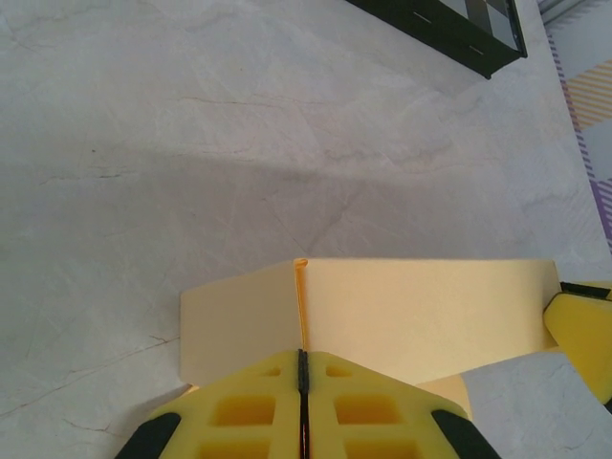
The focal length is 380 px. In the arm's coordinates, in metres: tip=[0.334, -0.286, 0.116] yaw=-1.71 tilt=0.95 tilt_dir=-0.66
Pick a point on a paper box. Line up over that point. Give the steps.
Paper box: at (422, 322)
Spot straight below the gripper: (205, 368)
Gap right in the picture ≈ 0.046 m
Gap up in the picture ≈ 0.015 m
Picture right, in the arm's axes = (cos(yaw), sin(yaw)) = (cos(-1.71), sin(-1.71)) = (-0.139, -0.990)
Picture up, in the arm's axes = (-sin(yaw), cos(yaw)) = (0.990, -0.139)
Move = gap right × picture right + gap up × picture up = 0.046 × (-0.139, -0.990) + 0.015 × (0.990, -0.139) = (0.008, -0.048) m
New position = tip + move = (0.334, -0.286) + (0.008, -0.048) = (0.342, -0.334) m
Length of the move = √(0.008² + (-0.048)²) = 0.049 m
Lined up before the move (within 0.02 m)? 0.049 ≥ 0.02, so no
